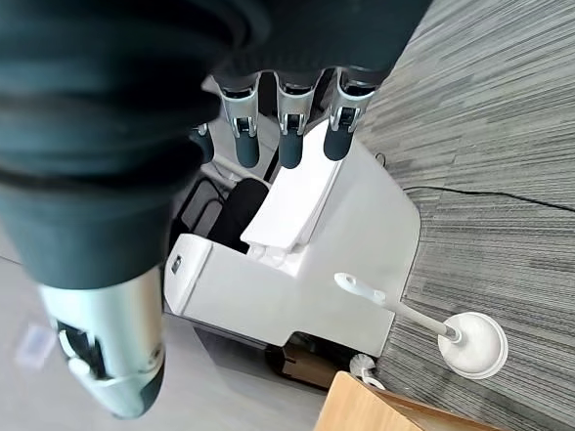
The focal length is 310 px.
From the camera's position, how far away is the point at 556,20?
951 mm

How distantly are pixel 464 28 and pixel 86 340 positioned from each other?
1.606 meters

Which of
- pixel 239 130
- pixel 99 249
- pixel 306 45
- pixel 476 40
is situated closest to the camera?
pixel 99 249

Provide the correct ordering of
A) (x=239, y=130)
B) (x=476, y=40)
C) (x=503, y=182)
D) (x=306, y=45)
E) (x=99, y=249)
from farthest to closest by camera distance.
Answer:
(x=476, y=40) > (x=503, y=182) > (x=239, y=130) > (x=306, y=45) > (x=99, y=249)

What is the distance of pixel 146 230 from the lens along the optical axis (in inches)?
2.45

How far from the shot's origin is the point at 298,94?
0.149 meters

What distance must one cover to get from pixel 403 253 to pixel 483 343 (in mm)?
287

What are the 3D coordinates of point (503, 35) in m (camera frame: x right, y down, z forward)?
(0.704, -0.589, 1.096)

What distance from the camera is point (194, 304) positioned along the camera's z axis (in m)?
0.613

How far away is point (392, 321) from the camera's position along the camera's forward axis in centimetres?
90.6

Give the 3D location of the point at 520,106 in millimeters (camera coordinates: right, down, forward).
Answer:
(646, -303, 927)

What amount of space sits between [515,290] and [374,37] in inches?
33.03

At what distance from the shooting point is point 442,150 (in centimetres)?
109.0

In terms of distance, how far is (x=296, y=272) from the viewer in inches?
28.49

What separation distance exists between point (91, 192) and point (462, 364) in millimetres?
901

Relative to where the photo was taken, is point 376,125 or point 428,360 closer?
point 428,360

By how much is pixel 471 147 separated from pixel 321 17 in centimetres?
108.4

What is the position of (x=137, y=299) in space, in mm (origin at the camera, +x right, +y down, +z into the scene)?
(-35, 20, 69)

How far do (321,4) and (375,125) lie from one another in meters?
1.530

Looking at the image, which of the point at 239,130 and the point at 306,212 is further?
the point at 306,212

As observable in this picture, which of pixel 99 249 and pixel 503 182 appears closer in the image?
pixel 99 249

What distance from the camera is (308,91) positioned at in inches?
5.89

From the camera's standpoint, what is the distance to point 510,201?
32.75 inches
